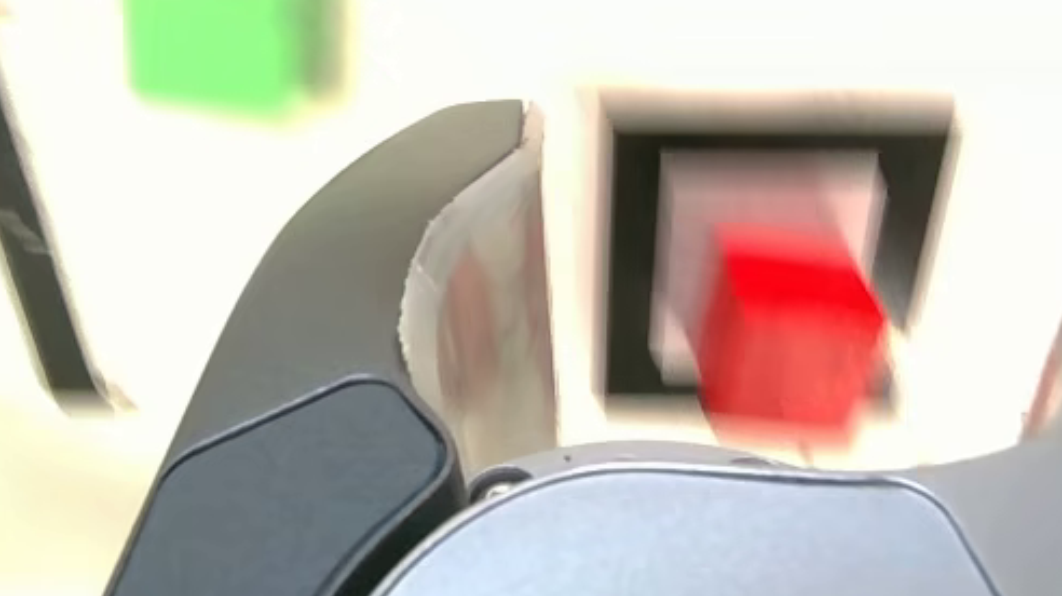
Suppose the picture is reflected across a vertical line. Would the red cube at <780, 329> then sit to the left or right of the green cube at <232, 26>?
Answer:
Left.
If the arm picks up objects in order from the right of the image to the left, which does it grab first, the green cube at <232, 26> or the red cube at <780, 329>?
Answer:
The red cube.
